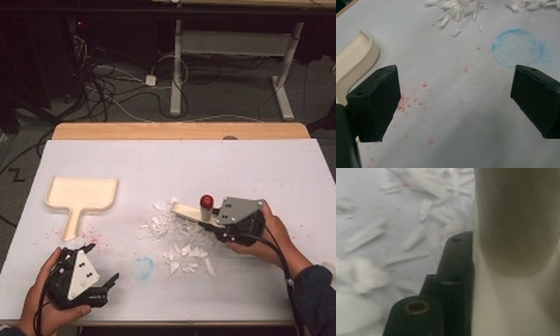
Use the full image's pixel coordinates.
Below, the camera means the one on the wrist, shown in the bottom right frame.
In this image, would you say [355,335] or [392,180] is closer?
[355,335]

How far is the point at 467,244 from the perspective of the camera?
3.93 inches

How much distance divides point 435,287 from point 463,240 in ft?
0.10

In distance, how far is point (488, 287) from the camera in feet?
0.29

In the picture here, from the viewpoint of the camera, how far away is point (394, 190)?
0.19 metres

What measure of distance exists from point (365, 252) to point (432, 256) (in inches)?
1.39

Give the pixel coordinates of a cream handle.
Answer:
[526,207]

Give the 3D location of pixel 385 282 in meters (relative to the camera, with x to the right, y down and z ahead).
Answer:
(-0.031, 0.015, 0.162)

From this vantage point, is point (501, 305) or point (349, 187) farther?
point (349, 187)

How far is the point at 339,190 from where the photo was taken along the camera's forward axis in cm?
18.5

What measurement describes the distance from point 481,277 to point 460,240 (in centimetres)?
2.1

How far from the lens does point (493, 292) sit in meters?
0.09

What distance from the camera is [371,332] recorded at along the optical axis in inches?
5.84

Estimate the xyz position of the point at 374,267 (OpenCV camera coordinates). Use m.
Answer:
(-0.037, 0.008, 0.165)

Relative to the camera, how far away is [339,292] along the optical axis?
155mm

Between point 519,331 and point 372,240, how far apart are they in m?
0.11

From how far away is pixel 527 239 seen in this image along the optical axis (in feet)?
0.27

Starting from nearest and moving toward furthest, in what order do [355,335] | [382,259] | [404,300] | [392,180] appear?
[404,300]
[355,335]
[382,259]
[392,180]
